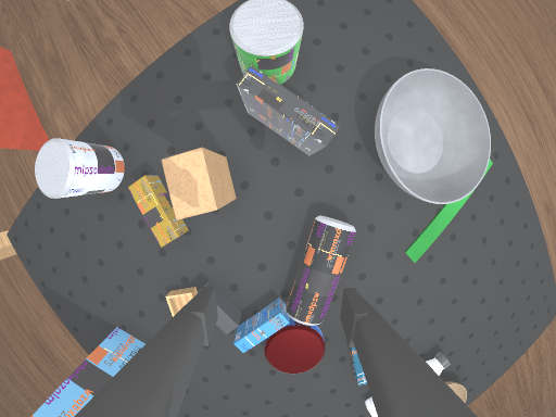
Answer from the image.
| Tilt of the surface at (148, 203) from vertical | 90 degrees |
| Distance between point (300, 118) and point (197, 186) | 4.2 inches |
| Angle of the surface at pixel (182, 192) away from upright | 90 degrees |
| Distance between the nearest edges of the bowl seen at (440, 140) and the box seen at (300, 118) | 2.2 inches |
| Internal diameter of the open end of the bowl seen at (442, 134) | 6.3 inches |
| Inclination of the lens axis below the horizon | 84 degrees |
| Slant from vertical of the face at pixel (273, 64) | 0 degrees |
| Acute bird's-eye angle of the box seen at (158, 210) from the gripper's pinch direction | 60 degrees |
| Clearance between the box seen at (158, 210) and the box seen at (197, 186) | 1.6 inches |
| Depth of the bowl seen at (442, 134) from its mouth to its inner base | 2.6 inches |
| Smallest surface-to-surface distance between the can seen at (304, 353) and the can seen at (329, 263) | 0.4 inches |
